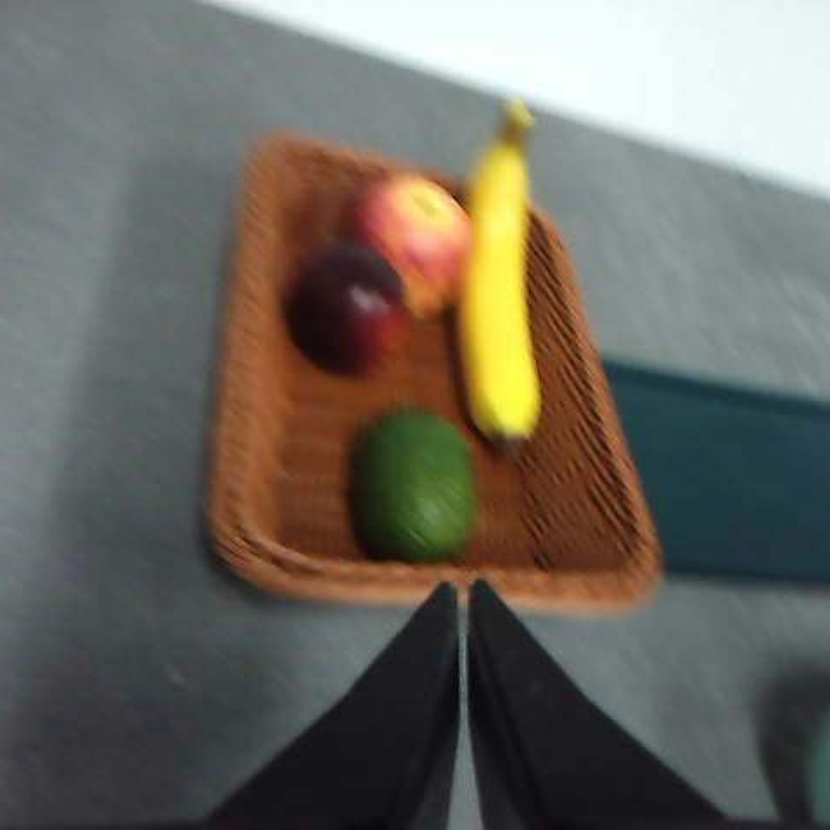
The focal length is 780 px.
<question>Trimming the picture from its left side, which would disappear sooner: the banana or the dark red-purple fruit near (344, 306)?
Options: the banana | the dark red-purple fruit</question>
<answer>the dark red-purple fruit</answer>
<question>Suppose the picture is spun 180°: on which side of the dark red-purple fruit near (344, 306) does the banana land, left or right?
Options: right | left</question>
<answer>left</answer>
